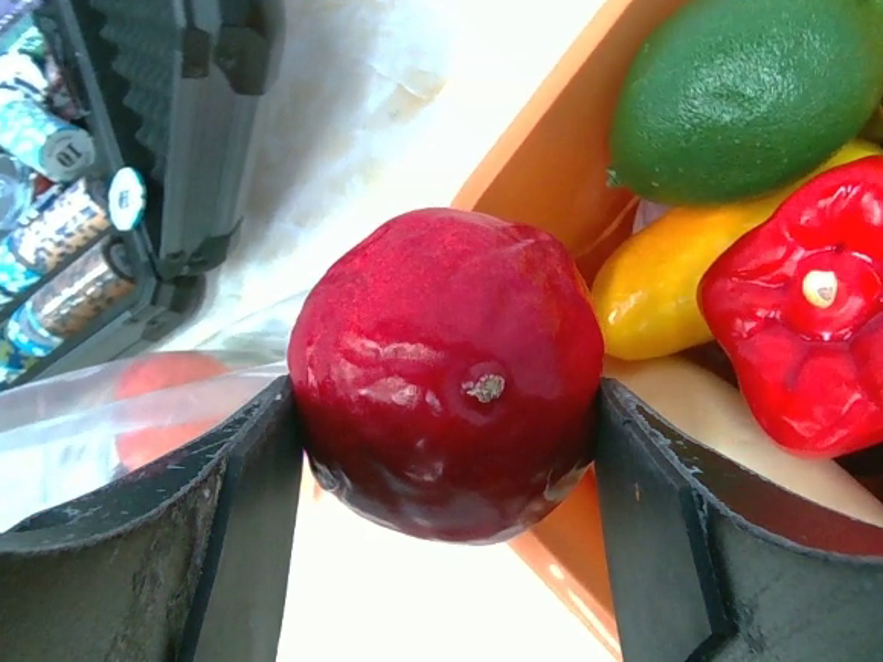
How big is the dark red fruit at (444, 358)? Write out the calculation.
Real size ≈ 6.5 cm
Edge pixels: (426, 538), (460, 210)
Size in the image = √((460 - 426)² + (538 - 210)²) = 330 px
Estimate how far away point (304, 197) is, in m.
0.45
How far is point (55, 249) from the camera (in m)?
0.44
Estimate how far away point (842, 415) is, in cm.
15.7
